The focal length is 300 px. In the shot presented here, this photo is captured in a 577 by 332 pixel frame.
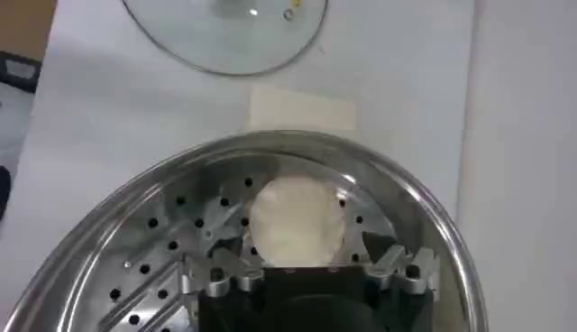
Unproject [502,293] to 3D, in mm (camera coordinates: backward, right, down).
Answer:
(-484, 353, 205)

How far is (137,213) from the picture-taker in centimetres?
21.2

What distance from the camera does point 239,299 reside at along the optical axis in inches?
4.73

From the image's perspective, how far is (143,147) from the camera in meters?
0.353

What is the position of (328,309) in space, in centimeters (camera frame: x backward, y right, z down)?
(-11.0, 1.4, 5.2)

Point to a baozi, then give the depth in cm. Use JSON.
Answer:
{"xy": [297, 221], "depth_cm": 20.8}

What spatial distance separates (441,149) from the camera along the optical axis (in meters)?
0.480

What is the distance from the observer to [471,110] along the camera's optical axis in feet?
1.624

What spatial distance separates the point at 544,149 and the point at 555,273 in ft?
0.736

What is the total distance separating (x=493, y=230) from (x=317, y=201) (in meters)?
0.422

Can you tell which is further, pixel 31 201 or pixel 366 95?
pixel 366 95

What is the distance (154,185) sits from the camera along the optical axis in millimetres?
152

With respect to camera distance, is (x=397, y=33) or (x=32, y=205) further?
(x=397, y=33)

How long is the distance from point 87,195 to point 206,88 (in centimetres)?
18.7

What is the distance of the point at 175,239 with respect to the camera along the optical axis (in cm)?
22.0

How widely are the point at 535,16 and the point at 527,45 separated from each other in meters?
0.070

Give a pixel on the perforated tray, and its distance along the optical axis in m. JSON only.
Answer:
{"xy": [161, 270], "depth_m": 0.216}

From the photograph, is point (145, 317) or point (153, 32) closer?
point (145, 317)

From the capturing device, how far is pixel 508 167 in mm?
502
